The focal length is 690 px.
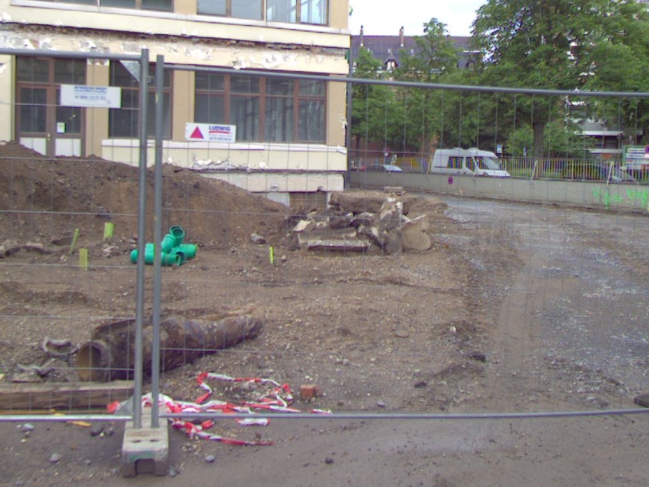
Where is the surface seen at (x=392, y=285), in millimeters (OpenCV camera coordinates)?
(828, 485, 8660)

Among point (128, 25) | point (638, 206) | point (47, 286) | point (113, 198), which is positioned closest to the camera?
point (47, 286)

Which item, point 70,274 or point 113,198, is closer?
point 70,274

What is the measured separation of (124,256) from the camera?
410 inches

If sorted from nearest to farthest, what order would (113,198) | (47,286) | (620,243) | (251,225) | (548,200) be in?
(47,286) < (113,198) < (251,225) < (620,243) < (548,200)

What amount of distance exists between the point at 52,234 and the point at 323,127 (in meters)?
15.2

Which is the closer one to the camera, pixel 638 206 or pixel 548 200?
pixel 638 206

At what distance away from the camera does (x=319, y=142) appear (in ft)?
84.2

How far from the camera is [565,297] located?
888 centimetres

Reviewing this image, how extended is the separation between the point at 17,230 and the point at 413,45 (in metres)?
36.2

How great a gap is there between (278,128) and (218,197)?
17831 mm

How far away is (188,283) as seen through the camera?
324 inches

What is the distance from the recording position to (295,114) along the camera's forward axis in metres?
25.2

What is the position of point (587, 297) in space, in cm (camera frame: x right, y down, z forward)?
(325, 63, 898)

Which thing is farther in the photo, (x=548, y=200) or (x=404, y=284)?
(x=548, y=200)

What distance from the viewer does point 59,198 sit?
1240 cm

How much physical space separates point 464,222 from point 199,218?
8.96 meters

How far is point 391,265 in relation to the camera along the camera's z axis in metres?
10.3

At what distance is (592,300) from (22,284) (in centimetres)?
676

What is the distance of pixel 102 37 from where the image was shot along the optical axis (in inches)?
865

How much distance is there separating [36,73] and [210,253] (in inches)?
765

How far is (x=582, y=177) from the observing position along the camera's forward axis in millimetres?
27224

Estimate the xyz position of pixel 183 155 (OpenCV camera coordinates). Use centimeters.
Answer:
(-485, -290, 2336)
